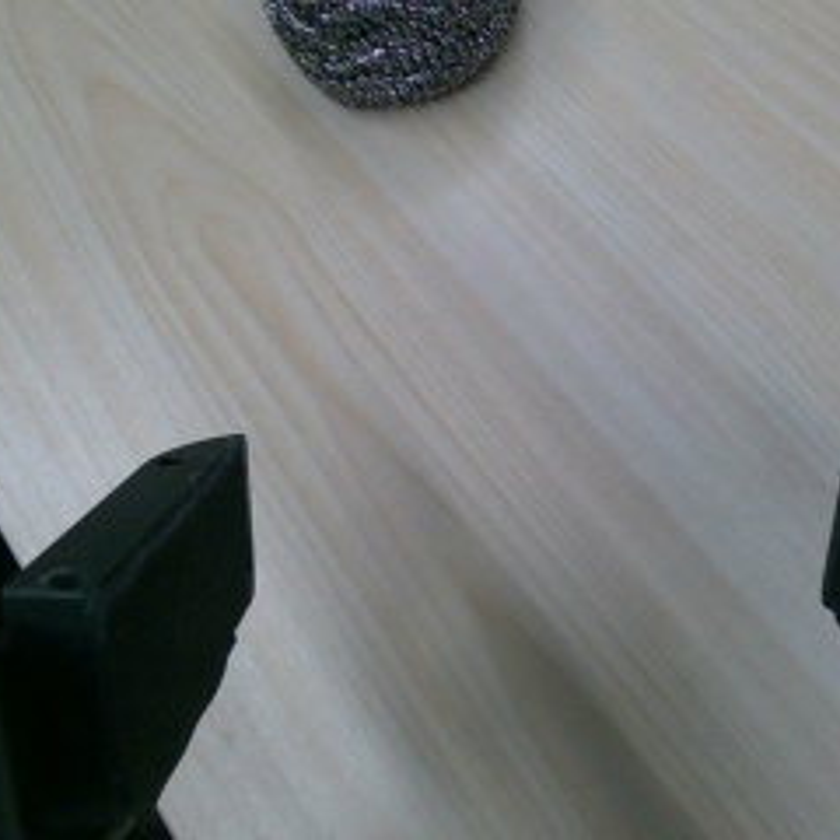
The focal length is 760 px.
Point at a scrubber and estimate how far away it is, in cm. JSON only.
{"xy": [393, 40], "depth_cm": 15.6}
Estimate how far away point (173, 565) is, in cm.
7.2
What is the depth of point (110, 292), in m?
0.165
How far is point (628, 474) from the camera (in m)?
0.146
